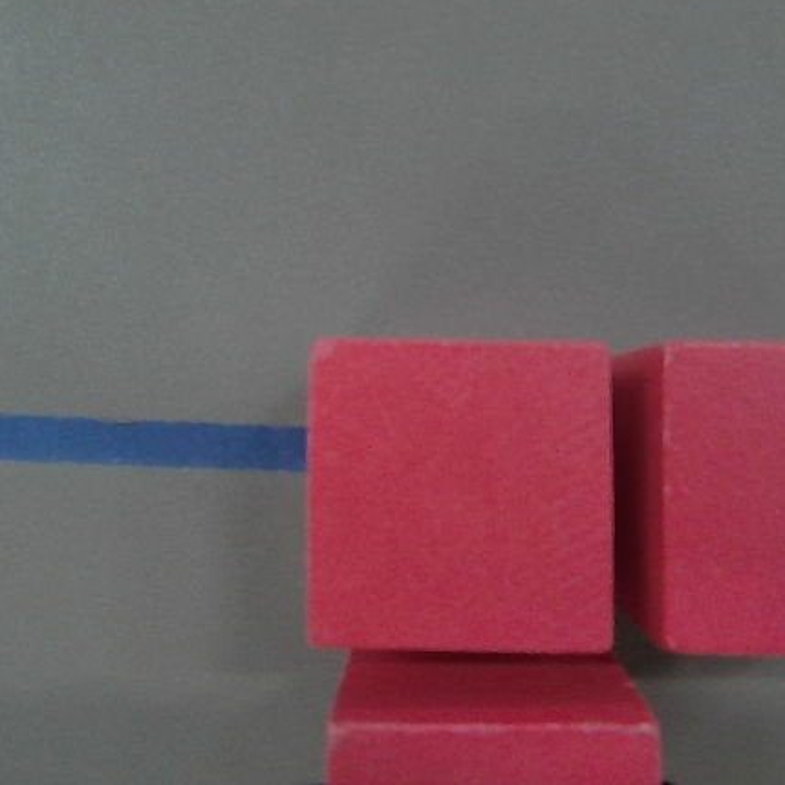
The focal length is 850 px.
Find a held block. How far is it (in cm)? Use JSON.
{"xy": [489, 736], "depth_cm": 12.7}
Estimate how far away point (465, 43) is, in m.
0.191
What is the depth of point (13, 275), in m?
0.187
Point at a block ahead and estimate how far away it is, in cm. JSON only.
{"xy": [462, 493], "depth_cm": 13.7}
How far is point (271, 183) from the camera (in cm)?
18.9
